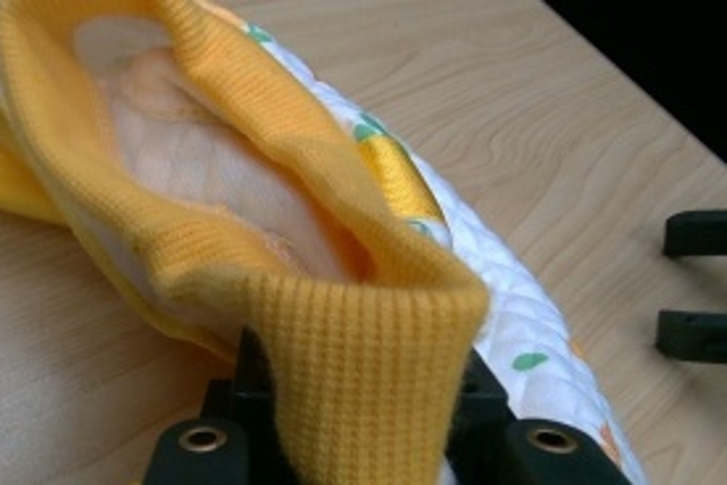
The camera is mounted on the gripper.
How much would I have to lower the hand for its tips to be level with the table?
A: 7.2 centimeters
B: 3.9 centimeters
A
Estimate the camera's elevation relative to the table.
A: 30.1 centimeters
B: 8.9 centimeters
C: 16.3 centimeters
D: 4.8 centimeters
C
